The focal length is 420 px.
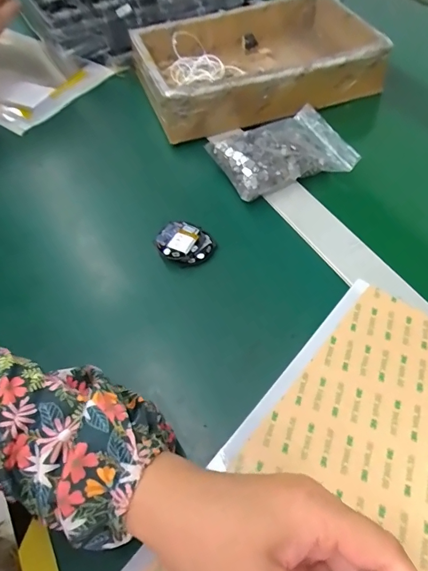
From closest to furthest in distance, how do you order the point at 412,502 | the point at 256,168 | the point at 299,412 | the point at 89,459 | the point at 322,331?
the point at 89,459 → the point at 412,502 → the point at 299,412 → the point at 322,331 → the point at 256,168

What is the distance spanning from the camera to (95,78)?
0.62 metres

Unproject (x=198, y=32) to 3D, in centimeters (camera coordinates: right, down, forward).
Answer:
(-2.1, -34.8, 58.2)

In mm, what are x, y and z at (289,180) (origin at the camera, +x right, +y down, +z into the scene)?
(77, -106, 429)

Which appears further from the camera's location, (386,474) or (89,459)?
(386,474)

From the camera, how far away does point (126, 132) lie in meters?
0.64

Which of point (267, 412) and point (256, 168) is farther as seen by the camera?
point (256, 168)

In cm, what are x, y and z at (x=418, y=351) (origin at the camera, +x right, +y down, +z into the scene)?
(15.4, 5.0, 32.0)

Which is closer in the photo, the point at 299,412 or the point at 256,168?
the point at 299,412

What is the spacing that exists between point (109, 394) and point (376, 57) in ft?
1.59

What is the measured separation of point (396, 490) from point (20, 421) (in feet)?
0.76

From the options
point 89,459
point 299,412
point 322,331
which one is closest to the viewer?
point 89,459

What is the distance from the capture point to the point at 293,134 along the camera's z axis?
1.538 ft

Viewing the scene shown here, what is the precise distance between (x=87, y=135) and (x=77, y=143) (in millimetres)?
19

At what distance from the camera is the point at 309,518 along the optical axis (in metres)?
0.18

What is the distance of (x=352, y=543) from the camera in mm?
184

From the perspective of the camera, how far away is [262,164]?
417mm

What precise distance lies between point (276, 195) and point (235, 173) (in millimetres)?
48

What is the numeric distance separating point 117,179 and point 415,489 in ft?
1.95

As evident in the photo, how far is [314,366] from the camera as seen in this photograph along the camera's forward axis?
1.052 ft

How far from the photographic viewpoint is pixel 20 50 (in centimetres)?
67.9

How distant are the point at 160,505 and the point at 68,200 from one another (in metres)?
0.56

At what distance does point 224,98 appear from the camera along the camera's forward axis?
463mm
